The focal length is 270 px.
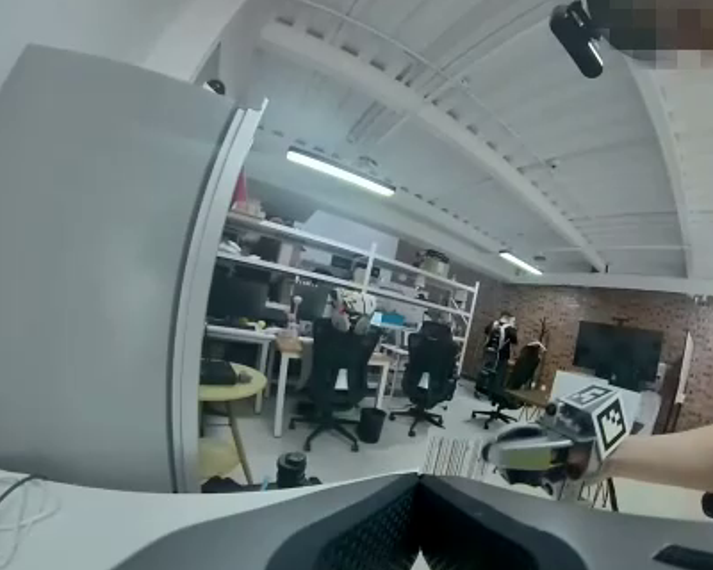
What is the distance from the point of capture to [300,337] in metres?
2.470

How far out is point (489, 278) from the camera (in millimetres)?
4845

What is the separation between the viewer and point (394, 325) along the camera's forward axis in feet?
11.108

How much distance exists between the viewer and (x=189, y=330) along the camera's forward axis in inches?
19.04

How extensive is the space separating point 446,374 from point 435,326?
0.530m

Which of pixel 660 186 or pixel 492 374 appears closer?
pixel 660 186

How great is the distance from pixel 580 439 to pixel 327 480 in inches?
72.55

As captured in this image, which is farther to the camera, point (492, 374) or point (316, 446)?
point (492, 374)

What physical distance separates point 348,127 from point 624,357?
174.72 inches

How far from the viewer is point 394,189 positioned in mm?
2931

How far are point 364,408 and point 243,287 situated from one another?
164.5cm

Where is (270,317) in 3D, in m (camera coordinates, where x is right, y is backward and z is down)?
(-0.978, -3.075, 0.351)

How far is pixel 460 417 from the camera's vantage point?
2981mm

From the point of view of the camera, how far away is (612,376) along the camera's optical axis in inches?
96.25

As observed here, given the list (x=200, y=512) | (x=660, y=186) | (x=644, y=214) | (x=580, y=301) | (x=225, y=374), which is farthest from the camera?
(x=580, y=301)

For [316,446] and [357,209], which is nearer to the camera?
[316,446]

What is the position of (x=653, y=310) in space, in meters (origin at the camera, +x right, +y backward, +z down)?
(4.296, -2.475, 0.168)

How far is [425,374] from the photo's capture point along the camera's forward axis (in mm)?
2478

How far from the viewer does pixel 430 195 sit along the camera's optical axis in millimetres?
3703

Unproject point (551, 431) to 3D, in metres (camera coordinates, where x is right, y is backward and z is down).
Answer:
(0.227, -0.233, 0.172)

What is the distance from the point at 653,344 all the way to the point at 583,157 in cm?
260.3

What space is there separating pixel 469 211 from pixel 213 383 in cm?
382.4

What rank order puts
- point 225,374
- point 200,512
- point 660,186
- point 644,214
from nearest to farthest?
point 200,512
point 225,374
point 660,186
point 644,214
